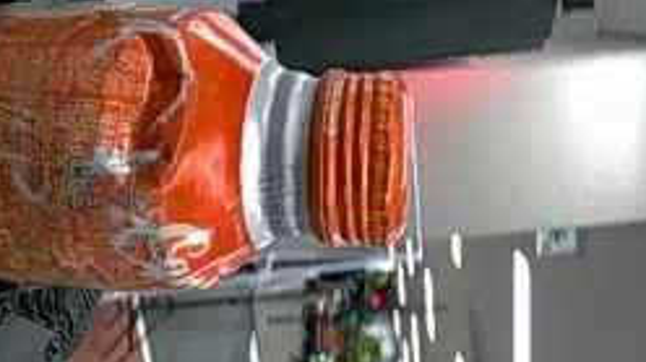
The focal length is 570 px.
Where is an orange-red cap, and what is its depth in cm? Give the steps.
Position in the image: (360, 136)
Edges: (356, 242), (364, 73)
Size in pixels = sqrt((364 - 356)^2 + (242 - 73)^2) = 169 px
Physical size ≈ 3.8 cm
Depth = focal length * physical size / size in pixels = 570 * 3.8 / 169 = 12.8 cm
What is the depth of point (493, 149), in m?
2.218
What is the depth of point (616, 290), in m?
2.895
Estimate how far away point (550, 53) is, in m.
2.260
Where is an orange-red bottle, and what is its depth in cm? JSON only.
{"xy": [87, 147], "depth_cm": 11.5}
